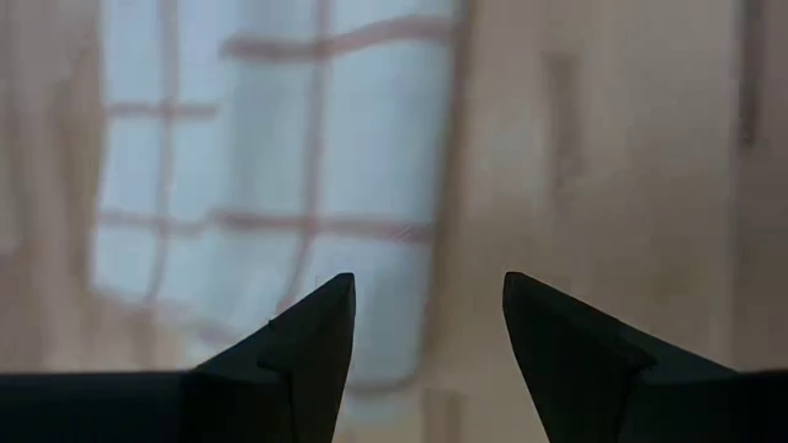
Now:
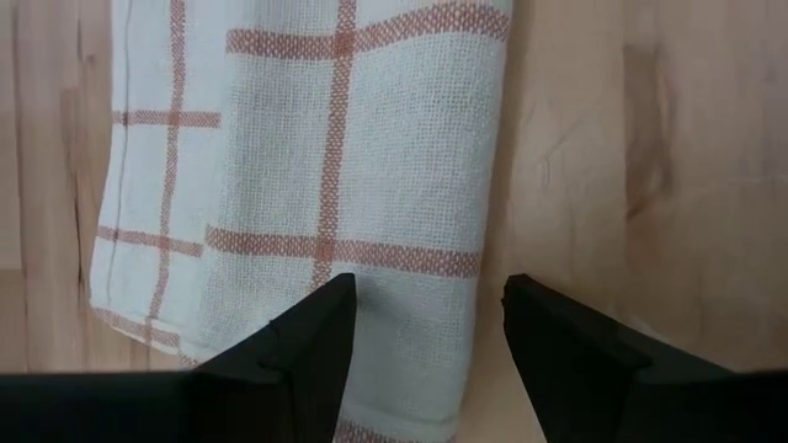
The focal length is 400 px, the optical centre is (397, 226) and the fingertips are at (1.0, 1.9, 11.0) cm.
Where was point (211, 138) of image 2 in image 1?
[203, 127]
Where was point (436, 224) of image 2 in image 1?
[401, 201]
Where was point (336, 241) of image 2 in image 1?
[320, 218]
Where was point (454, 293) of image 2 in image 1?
[416, 257]
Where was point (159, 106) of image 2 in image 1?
[153, 99]
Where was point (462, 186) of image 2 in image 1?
[421, 169]
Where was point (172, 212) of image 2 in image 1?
[166, 193]
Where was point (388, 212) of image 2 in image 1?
[361, 191]
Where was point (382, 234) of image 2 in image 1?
[357, 210]
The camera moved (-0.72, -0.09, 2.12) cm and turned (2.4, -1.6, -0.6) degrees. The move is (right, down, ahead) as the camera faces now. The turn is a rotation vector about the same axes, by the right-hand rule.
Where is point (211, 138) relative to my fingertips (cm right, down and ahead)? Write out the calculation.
Same point in image 1: (203, 127)
Lens distortion: small, but the point shifts too little to triangulate reliably
Depth ≈ 14.7 cm
Right of the camera = (x - centre x) · depth / focal length = (211 - 397) · 14.7 / 400 = -6.8 cm
Down from the camera = (y - centre y) · depth / focal length = (138 - 226) · 14.7 / 400 = -3.2 cm
From the fingertips = (right, down, depth) - fingertips = (-6.8, -3.2, 14.7) - (1.0, 1.9, 11.0) = (-7.8, -5.1, 3.7) cm
Is that point where the fingertips would close? no
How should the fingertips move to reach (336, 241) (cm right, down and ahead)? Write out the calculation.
Same point in image 1: (320, 218)
Lens distortion: small, but the point shifts too little to triangulate reliably
Depth ≈ 11.8 cm
Right of the camera = (x - centre x) · depth / focal length = (336 - 397) · 11.8 / 400 = -1.8 cm
Down from the camera = (y - centre y) · depth / focal length = (241 - 226) · 11.8 / 400 = 0.4 cm
From the fingertips = (right, down, depth) - fingertips = (-1.8, 0.4, 11.8) - (1.0, 1.9, 11.0) = (-2.8, -1.5, 0.8) cm
Is that point where the fingertips would close? maybe
